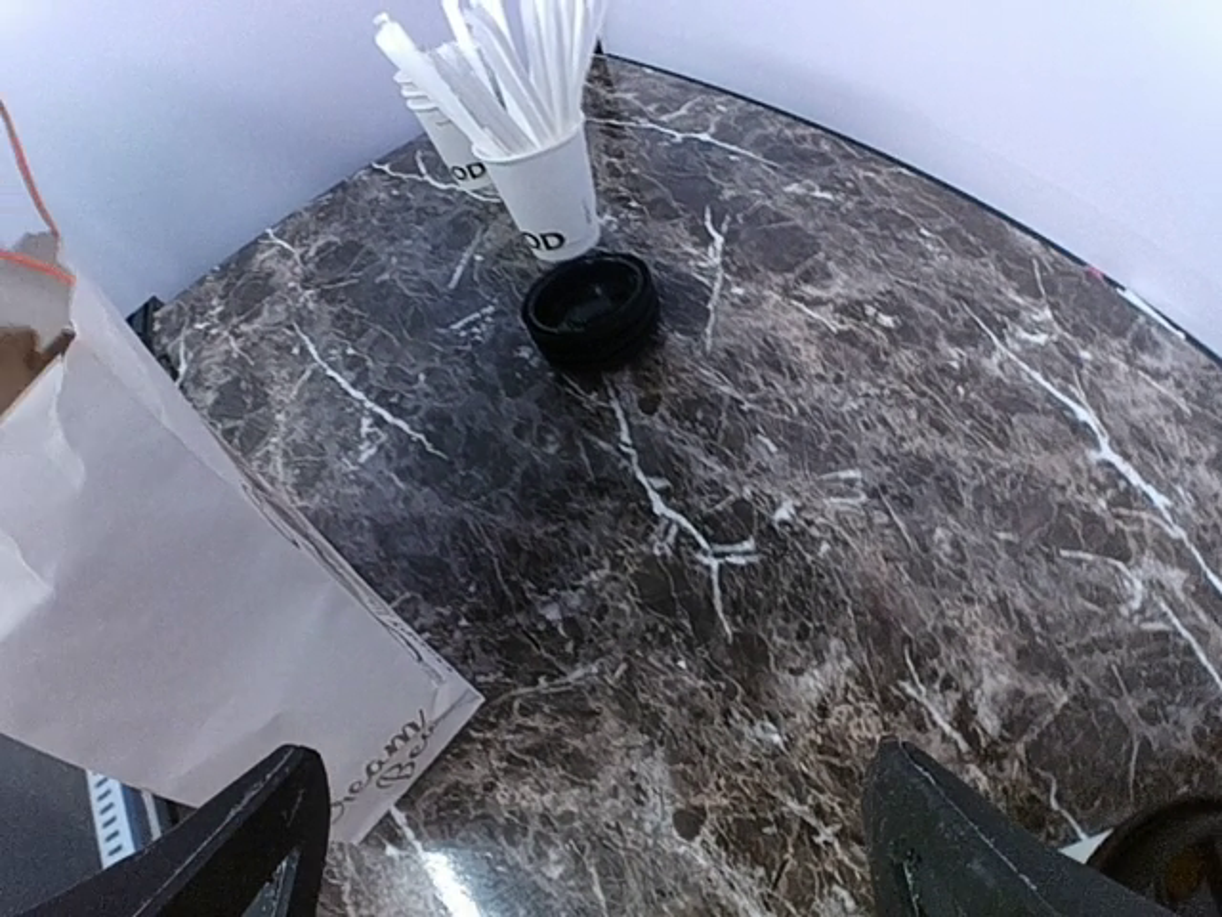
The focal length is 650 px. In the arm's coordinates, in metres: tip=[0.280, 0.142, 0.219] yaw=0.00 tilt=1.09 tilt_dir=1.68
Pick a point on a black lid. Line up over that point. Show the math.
Black lid: pixel (592, 310)
Spot straight below the gripper: (696, 844)
Offset right in the image: about -0.042 m
Offset up in the image: about 0.325 m
Image right, in the arm's axes = (cos(yaw), sin(yaw)) = (cos(0.00), sin(0.00)) = (1.000, 0.000)
Image up, in the arm's axes = (-sin(yaw), cos(yaw)) = (0.000, 1.000)
Move = offset right * image right + offset up * image up = -0.042 * (1.000, 0.000) + 0.325 * (0.000, 1.000) = (-0.042, 0.325) m
Target = tip + move = (0.280, 0.142) + (-0.042, 0.325) = (0.238, 0.467) m
Length of the move = sqrt((-0.042)^2 + 0.325^2) = 0.328 m
Lined up already (within 0.02 m)? 0.328 >= 0.02, so no
